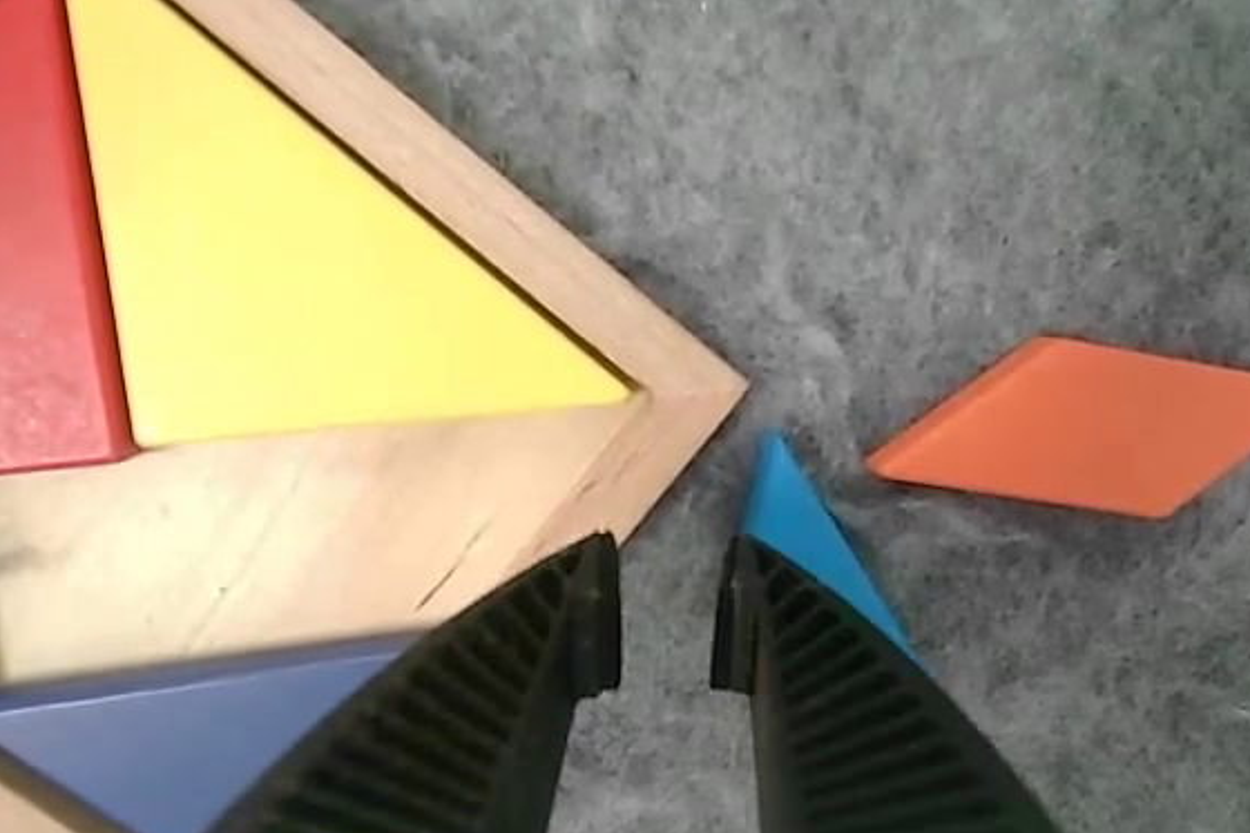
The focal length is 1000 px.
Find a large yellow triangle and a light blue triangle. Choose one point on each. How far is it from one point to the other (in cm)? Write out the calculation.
Large yellow triangle: pixel (289, 298), depth: about 13.8 cm
Light blue triangle: pixel (786, 514), depth: about 15.1 cm
Gap across the image: about 7.6 cm
Depth gap = 15.1 - 13.8 = 1.3 cm
Straight-line distance = sqrt(gap across the image^2 + depth gap^2) = sqrt(7.6^2 + 1.3^2) = 7.7 cm
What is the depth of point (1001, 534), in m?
0.163
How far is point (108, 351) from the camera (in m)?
0.136
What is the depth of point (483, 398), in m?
0.143
